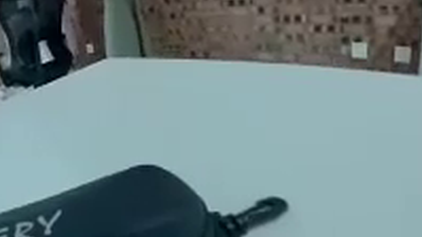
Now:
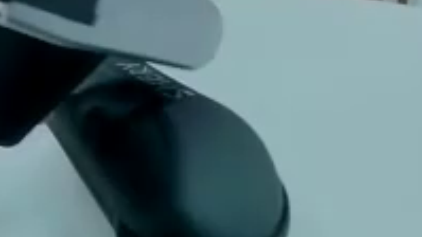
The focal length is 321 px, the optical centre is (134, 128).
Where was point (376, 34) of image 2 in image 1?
[351, 118]
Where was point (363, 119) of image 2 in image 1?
out of view
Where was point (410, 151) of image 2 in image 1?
out of view
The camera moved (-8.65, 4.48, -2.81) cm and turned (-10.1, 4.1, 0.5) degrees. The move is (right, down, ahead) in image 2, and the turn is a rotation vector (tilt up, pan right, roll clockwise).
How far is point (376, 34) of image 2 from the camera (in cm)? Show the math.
In image 1: (351, 118)
Lens distortion: too large to triangulate
Depth ≈ 29.6 cm
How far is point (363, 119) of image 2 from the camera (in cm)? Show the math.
In image 1: out of view, so can't triangulate
Depth ≈ 20.3 cm
